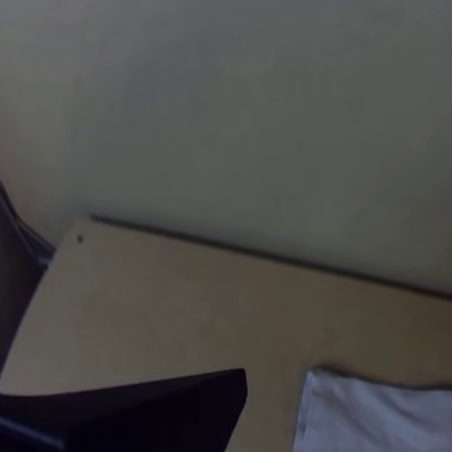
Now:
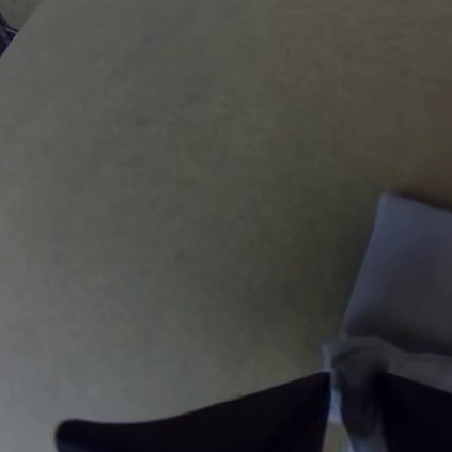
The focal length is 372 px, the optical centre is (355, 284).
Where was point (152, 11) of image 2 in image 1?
[156, 330]
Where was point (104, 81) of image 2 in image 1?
hidden
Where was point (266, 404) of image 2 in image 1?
on the gripper
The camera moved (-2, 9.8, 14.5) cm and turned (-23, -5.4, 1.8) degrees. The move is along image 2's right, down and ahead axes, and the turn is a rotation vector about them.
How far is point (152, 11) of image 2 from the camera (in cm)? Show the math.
Match in image 1: (156, 330)
Lens distortion: too large to triangulate
Estimated depth ≈ 15.9 cm
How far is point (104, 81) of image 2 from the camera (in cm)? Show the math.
Match in image 1: hidden, so can't triangulate
Estimated depth ≈ 14.7 cm
